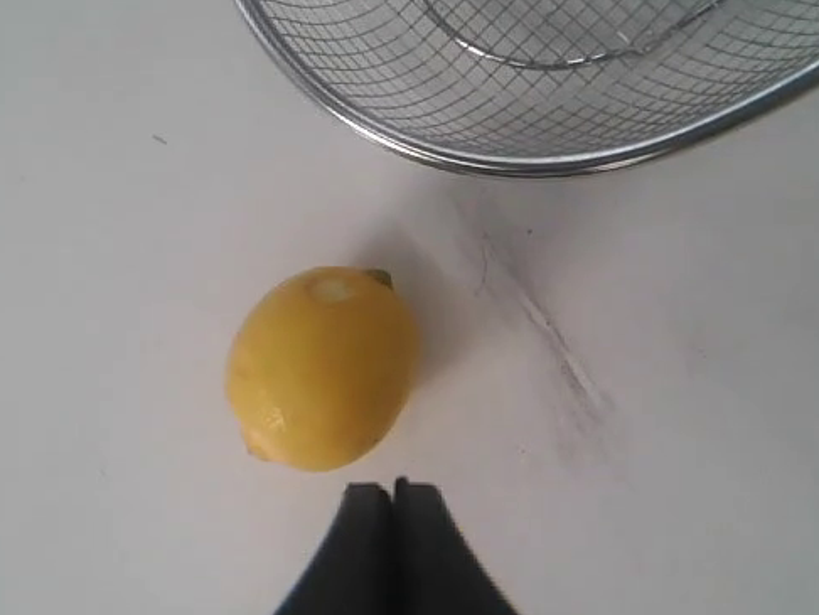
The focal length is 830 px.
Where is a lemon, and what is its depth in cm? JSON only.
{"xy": [322, 369], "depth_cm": 23.6}
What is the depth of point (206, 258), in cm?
30.2
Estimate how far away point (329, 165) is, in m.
0.30
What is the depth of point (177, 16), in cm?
31.2
